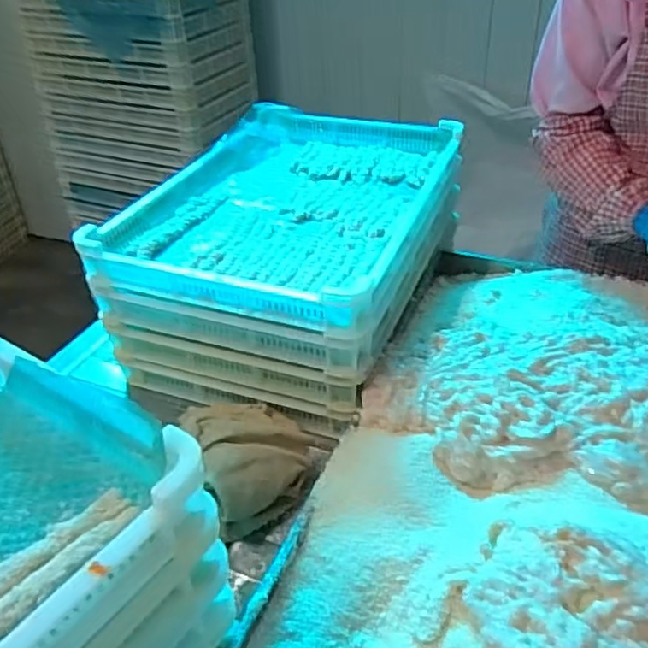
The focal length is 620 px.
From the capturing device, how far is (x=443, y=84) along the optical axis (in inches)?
78.83

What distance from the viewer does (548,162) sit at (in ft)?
3.253

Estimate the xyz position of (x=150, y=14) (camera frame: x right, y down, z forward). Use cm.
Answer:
(-45.6, -81.8, 165.8)

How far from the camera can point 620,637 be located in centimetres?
45.6

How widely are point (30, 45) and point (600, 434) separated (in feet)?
6.277

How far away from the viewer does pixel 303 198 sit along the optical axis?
0.993 meters

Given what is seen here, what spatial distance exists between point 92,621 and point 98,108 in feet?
6.038

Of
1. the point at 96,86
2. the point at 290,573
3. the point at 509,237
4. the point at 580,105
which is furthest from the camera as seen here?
the point at 509,237

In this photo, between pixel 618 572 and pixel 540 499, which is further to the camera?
pixel 540 499

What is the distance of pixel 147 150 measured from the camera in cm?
189.1

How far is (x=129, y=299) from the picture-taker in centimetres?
81.3

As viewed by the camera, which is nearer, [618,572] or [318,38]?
[618,572]

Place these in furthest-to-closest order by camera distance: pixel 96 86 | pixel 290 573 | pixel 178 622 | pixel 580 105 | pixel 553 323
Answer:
1. pixel 96 86
2. pixel 580 105
3. pixel 553 323
4. pixel 290 573
5. pixel 178 622

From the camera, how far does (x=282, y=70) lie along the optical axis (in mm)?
2095

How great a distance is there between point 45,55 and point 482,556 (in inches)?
75.08

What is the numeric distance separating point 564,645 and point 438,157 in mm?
810

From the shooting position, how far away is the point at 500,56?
6.207 ft

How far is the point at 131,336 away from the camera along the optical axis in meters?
0.859

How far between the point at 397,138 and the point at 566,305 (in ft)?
1.638

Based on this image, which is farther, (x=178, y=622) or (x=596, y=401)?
(x=596, y=401)

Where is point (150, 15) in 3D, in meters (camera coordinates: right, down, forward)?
(-0.457, -0.814, 1.660)

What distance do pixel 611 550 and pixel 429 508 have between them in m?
0.171

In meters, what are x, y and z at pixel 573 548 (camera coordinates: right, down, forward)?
(0.205, 0.184, 0.505)
